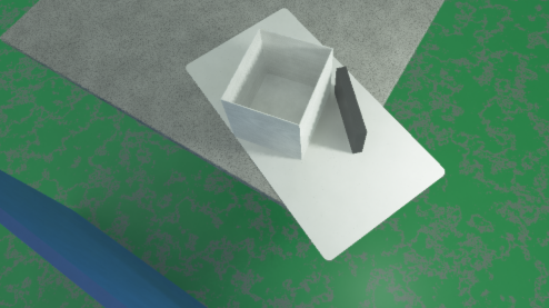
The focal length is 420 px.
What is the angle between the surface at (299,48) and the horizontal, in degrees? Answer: 90°
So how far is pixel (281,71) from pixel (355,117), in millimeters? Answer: 252 millimetres
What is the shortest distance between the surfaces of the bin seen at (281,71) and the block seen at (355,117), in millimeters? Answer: 9 millimetres
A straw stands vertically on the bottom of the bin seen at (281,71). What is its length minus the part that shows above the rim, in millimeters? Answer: 173 millimetres
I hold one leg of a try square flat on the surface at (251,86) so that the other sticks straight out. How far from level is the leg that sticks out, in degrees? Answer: 0°
